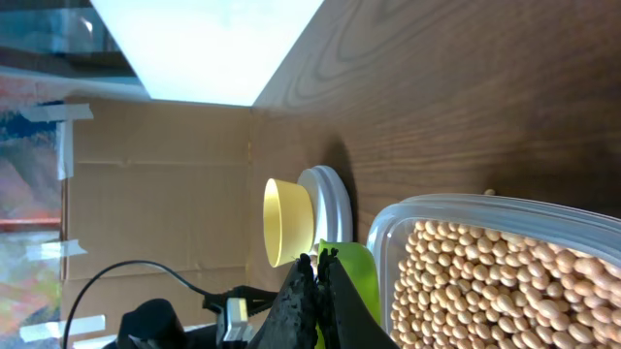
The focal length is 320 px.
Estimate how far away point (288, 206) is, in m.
0.384
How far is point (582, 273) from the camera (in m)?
0.121
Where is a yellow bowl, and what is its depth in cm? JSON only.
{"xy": [287, 206], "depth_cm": 38.3}
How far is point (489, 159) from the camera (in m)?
0.202
